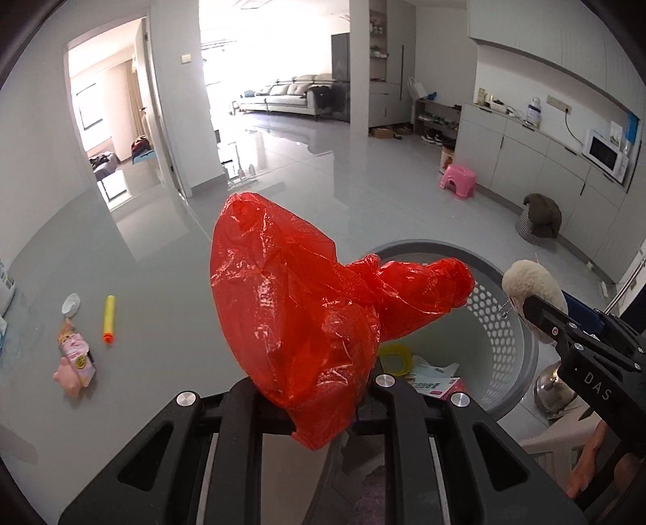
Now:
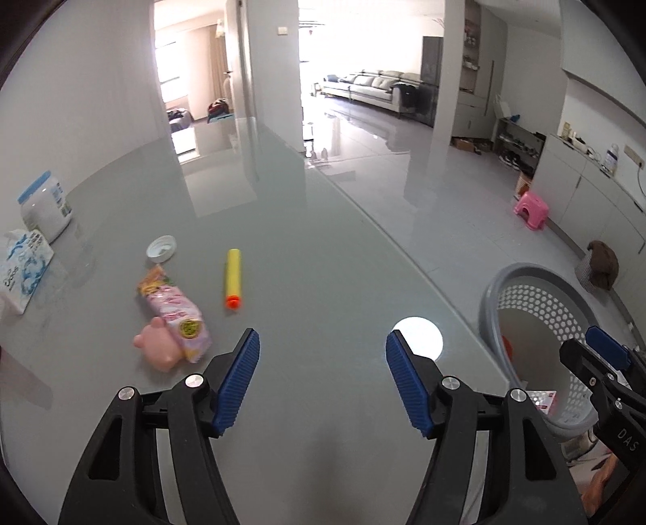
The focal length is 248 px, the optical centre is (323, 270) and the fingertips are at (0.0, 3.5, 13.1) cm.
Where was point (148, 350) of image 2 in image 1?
[62, 382]
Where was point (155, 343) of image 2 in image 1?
[65, 377]
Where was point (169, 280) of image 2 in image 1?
[75, 329]
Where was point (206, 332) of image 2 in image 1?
[90, 362]
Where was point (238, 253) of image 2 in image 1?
[113, 298]
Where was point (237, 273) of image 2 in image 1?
[111, 314]
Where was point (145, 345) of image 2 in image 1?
[60, 378]
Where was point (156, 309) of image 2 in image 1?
[65, 352]
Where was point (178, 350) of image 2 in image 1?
[78, 379]
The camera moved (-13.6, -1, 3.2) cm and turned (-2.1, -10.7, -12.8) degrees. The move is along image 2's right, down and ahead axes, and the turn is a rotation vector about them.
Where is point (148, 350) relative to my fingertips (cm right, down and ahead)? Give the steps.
Match in image 1: (62, 382)
Lens distortion: too large to triangulate
Estimated depth ≈ 15.0 cm
Right of the camera ≈ -13.5 cm
Down from the camera ≈ 6.2 cm
From the fingertips = (right, down, depth) - fingertips = (-13.5, 6.2, 15.0) - (0.0, 3.5, 13.1) = (-13.5, 2.7, 1.9) cm
Between the fingers? no
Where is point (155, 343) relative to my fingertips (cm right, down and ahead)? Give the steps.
Match in image 1: (65, 377)
Lens distortion: too large to triangulate
Estimated depth ≈ 15.5 cm
Right of the camera ≈ -13.1 cm
Down from the camera ≈ 5.7 cm
From the fingertips = (right, down, depth) - fingertips = (-13.1, 5.7, 15.5) - (0.0, 3.5, 13.1) = (-13.1, 2.2, 2.4) cm
Between the fingers? no
